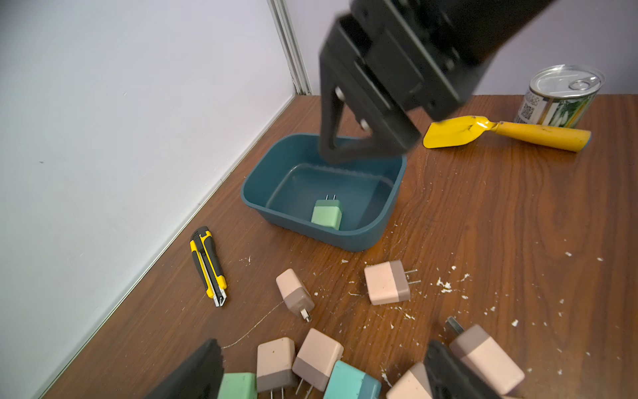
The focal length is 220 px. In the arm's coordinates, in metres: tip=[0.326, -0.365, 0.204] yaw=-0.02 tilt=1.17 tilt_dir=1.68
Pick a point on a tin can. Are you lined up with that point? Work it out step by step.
Tin can: at (559, 100)
Where the gripper would land if it went straight down: (366, 381)
Offset right in the picture: about 0.294 m
Offset up in the picture: about 0.278 m
Picture right, in the arm's axes = (cos(yaw), sin(yaw)) = (cos(-0.02), sin(-0.02)) = (1.000, -0.020)
Picture up, in the arm's axes = (-sin(yaw), cos(yaw)) = (0.020, 1.000)
Move = offset right * picture right + offset up * picture up = 0.294 * (1.000, -0.020) + 0.278 * (0.020, 1.000) = (0.300, 0.272) m
Target = tip + move = (0.326, -0.365) + (0.300, 0.272) = (0.626, -0.093) m
Length of the move = sqrt(0.300^2 + 0.272^2) = 0.405 m
Lined up (within 0.02 m)? 0.405 >= 0.02, so no
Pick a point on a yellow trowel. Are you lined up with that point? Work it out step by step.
Yellow trowel: at (500, 128)
Where the gripper would land if it went straight down: (366, 381)
Offset right in the picture: about 0.241 m
Offset up in the picture: about 0.291 m
Picture right, in the arm's axes = (cos(yaw), sin(yaw)) = (cos(-0.02), sin(-0.02)) = (1.000, -0.020)
Picture up, in the arm's axes = (-sin(yaw), cos(yaw)) = (0.020, 1.000)
Move = offset right * picture right + offset up * picture up = 0.241 * (1.000, -0.020) + 0.291 * (0.020, 1.000) = (0.247, 0.286) m
Target = tip + move = (0.326, -0.365) + (0.247, 0.286) = (0.573, -0.079) m
Length of the move = sqrt(0.247^2 + 0.286^2) = 0.378 m
Lined up (within 0.02 m)? 0.378 >= 0.02, so no
